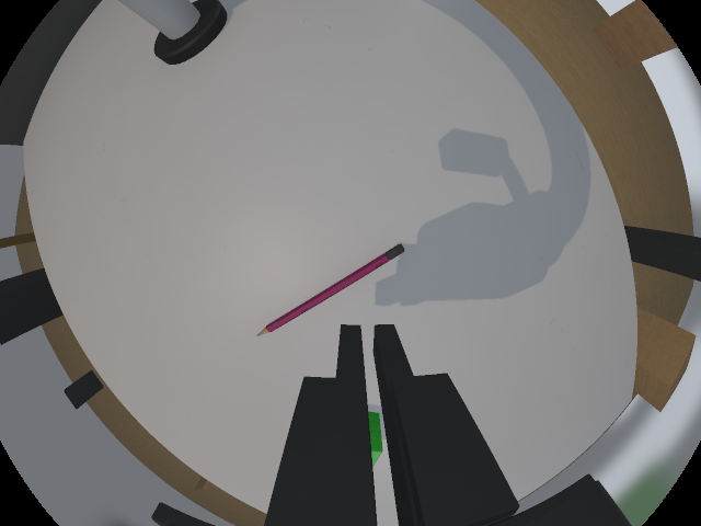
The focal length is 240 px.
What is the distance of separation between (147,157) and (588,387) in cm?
65.4

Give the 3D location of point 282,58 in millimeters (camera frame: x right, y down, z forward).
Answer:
(-60, -178, 154)

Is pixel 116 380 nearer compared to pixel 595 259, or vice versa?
pixel 595 259

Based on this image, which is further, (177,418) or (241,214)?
(177,418)

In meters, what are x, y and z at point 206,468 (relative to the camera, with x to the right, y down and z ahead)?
(-0.246, 0.351, 0.260)

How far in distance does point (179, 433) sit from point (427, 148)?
0.480 meters

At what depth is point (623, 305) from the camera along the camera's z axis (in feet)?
0.615

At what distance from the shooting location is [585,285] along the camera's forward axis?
184 mm

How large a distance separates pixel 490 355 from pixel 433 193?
0.535ft

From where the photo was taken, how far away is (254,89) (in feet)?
0.526

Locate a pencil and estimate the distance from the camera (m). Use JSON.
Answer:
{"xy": [334, 288], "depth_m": 0.184}

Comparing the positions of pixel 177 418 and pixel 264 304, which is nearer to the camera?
pixel 264 304

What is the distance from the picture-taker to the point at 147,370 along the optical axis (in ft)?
0.724

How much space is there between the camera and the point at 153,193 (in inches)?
7.03

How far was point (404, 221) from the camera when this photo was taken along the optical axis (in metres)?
0.179

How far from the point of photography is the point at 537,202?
0.171m

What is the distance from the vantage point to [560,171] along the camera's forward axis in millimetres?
164

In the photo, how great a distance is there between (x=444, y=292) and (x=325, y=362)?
11.8 cm
